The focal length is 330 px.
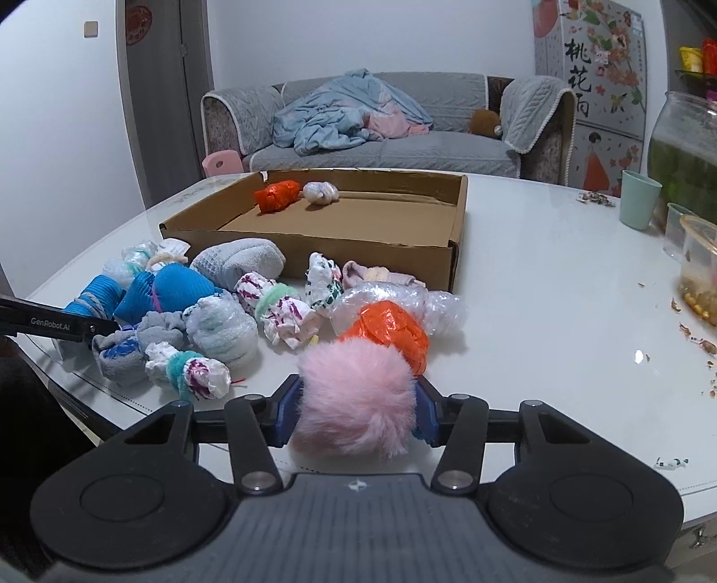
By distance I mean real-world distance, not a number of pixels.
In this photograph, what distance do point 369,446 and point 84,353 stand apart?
0.276 m

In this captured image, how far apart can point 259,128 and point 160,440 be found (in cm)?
166.6

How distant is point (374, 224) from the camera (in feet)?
1.230

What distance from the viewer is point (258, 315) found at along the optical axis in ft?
0.712

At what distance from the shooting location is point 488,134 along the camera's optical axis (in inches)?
53.64

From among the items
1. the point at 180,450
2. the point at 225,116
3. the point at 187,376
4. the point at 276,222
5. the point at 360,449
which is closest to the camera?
the point at 180,450

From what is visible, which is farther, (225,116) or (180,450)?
(225,116)

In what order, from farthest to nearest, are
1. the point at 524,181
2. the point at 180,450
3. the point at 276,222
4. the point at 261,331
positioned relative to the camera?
the point at 524,181, the point at 276,222, the point at 261,331, the point at 180,450

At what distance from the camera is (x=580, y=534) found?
35 millimetres

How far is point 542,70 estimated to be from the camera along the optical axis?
3.879 ft

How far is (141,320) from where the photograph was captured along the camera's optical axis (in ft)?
0.642

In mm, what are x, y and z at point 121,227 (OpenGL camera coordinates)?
(-446, 152, -503)

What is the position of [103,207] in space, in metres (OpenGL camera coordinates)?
(-1.145, 0.455, -1.131)

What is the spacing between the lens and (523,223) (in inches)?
14.92

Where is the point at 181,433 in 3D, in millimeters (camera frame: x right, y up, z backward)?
(-43, -31, -70)

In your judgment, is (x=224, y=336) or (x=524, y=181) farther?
(x=524, y=181)

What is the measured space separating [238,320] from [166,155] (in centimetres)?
235.9

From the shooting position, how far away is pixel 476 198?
459 mm

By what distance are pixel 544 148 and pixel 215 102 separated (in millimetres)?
1410

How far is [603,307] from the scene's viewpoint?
228 millimetres

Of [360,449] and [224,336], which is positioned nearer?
[360,449]

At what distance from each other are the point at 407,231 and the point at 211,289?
0.219 m

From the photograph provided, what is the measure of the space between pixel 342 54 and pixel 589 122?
4.504 feet
